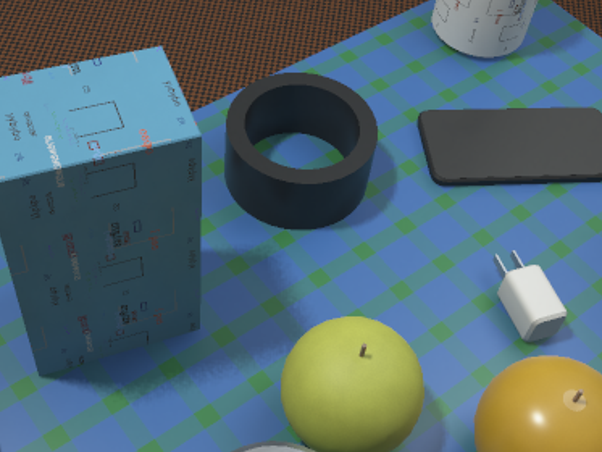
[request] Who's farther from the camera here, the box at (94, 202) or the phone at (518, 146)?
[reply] The phone.
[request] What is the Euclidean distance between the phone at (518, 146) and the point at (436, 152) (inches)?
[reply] 2.5in.
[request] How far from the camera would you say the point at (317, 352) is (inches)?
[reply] 18.9in.
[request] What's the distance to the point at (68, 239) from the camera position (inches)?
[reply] 17.4in.
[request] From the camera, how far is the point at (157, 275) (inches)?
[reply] 19.5in.
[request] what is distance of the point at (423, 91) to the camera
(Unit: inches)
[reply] 27.6in.
